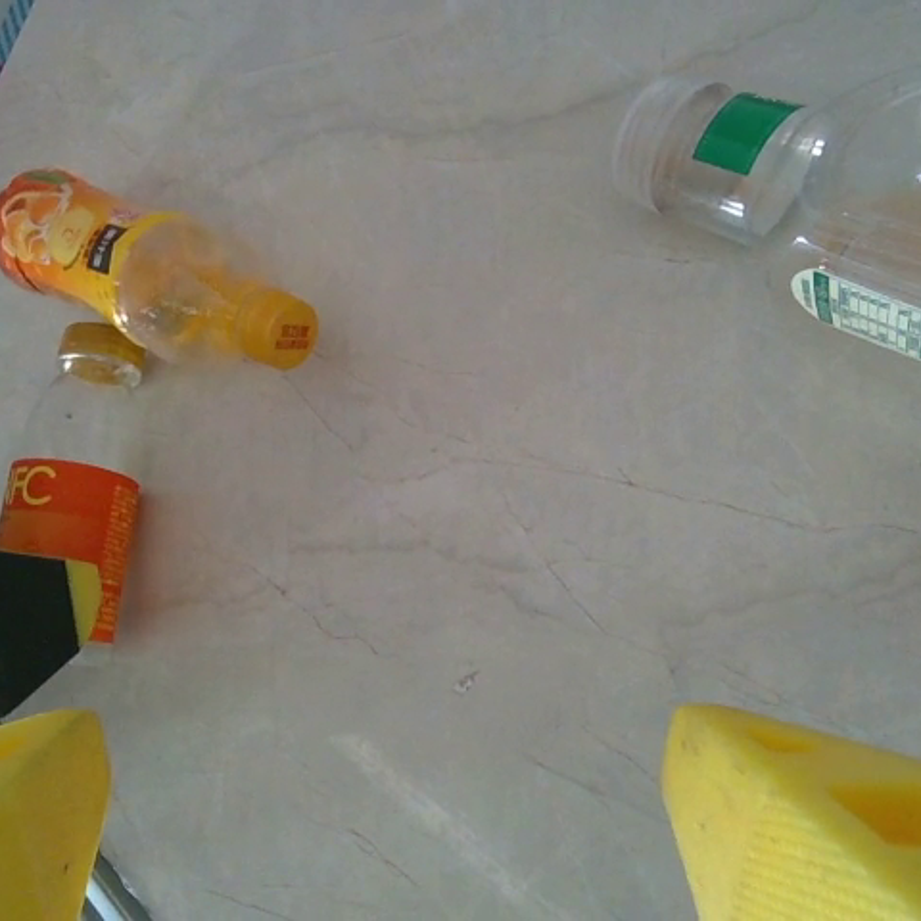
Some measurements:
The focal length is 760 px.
Question: If the camera may only move in a straight line, which of the orange bottle at pixel (129, 258) or the small green-banded bottle at pixel (720, 146) is the longer trip to bump?
Answer: the orange bottle

Question: If the orange bottle at pixel (129, 258) must leave the photo by the nearest side, which way does it travel, left or right?
Answer: left

Question: Putting the orange bottle at pixel (129, 258) and the small green-banded bottle at pixel (720, 146) in a lunchbox without changing their sideways order in the image, on which side does the small green-banded bottle at pixel (720, 146) end up: left or right?
Answer: right

